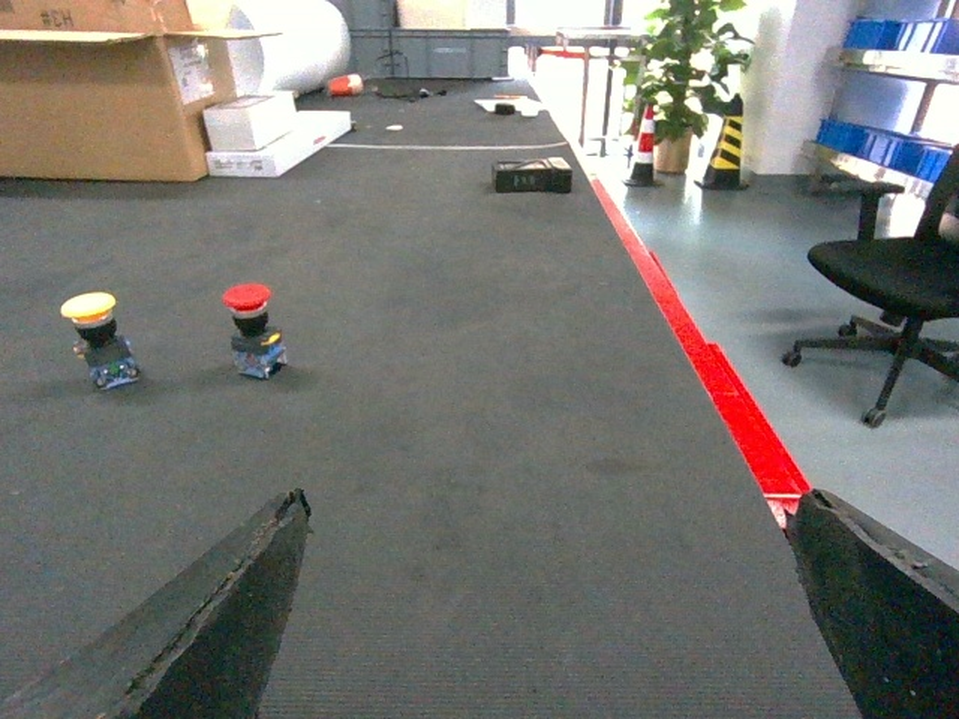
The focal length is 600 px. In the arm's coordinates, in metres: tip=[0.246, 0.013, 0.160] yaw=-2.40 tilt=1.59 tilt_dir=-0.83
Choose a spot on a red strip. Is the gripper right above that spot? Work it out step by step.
Red strip: pixel (781, 480)
Going straight down, the gripper lands: below the image
Gap right in the image ≈ 0.203 m
Gap up in the image ≈ 0.275 m
Image right, in the arm's axes = (cos(yaw), sin(yaw)) = (cos(-2.40), sin(-2.40)) = (-0.737, -0.675)
Image up, in the arm's axes = (-sin(yaw), cos(yaw)) = (0.675, -0.737)
Move = gap right × image right + gap up × image up = 0.203 × (-0.737, -0.675) + 0.275 × (0.675, -0.737) = (0.036, -0.340) m
Goal = tip + move = (0.246, 0.013) + (0.036, -0.340) = (0.282, -0.327) m
Length of the move = √(0.036² + (-0.340)²) = 0.342 m
Lined up (within 0.02 m)? 0.342 ≥ 0.02, so no
